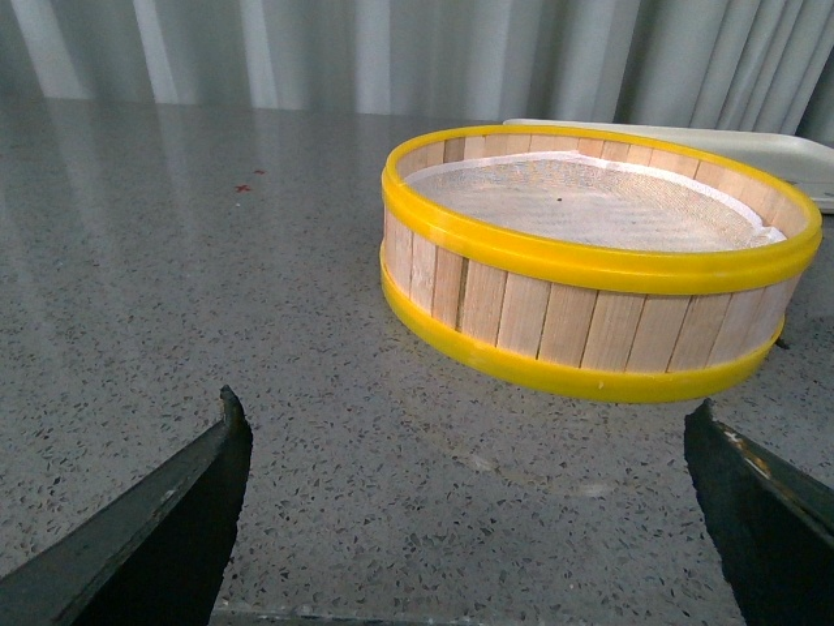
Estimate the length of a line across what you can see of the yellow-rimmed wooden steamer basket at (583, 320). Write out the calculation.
Real size ≈ 18.0 cm
Edge pixels: (385, 232), (791, 294)
Size in the image = √((791 - 385)² + (294 - 232)²) = 411 px
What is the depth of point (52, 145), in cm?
52.5
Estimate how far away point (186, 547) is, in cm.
7.6
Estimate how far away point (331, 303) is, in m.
0.278
